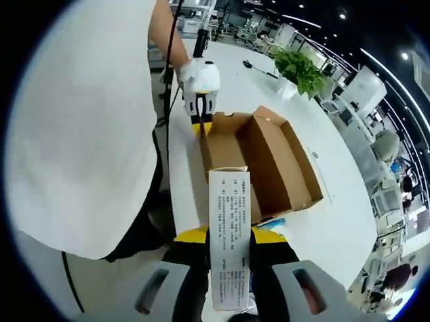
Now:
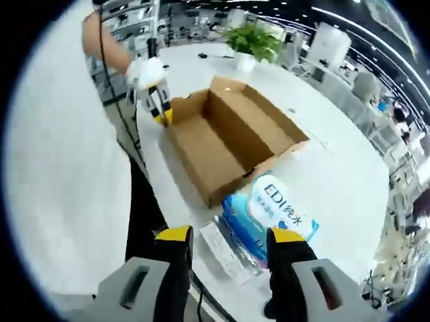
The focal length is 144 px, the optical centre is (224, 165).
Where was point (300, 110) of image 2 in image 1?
[321, 156]
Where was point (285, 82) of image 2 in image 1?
[315, 119]
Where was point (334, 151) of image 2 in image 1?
[337, 205]
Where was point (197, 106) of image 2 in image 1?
[235, 126]
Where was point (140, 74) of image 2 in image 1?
[195, 78]
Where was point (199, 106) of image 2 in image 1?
[236, 127]
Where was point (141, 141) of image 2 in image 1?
[169, 141]
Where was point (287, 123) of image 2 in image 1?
[309, 173]
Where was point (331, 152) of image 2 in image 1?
[335, 206]
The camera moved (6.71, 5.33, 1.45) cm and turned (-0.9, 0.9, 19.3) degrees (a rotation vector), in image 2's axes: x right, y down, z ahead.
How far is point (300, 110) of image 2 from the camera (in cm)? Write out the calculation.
Same point in image 1: (321, 156)
Lens distortion: too large to triangulate
Depth by eye ≈ 58.0 cm
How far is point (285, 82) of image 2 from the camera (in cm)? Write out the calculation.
Same point in image 1: (315, 119)
Lens distortion: too large to triangulate
Depth by eye ≈ 77.2 cm
